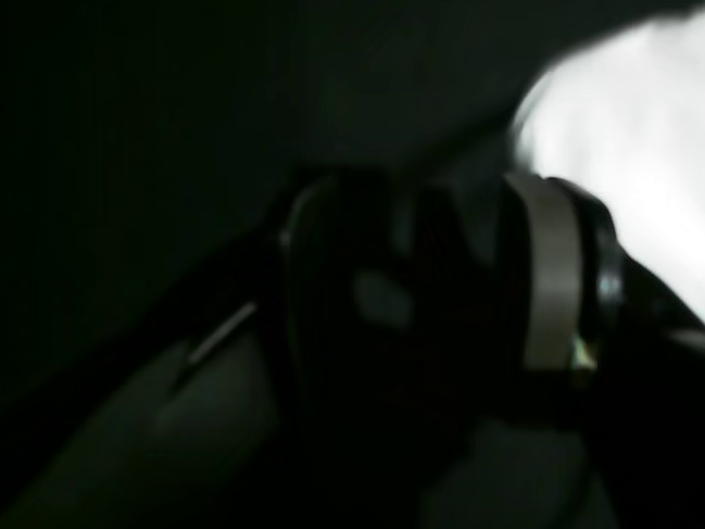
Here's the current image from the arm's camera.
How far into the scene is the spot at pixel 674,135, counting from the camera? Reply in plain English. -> Roughly 19.4 centimetres.
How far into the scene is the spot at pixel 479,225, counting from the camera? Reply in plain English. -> Roughly 21.7 centimetres.
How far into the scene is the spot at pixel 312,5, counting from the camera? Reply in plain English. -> Roughly 25.1 centimetres.
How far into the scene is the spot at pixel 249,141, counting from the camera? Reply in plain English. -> Roughly 25.4 centimetres.
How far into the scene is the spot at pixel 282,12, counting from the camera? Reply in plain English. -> Roughly 25.5 centimetres.
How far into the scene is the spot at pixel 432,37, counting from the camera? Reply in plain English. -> Roughly 23.2 centimetres.
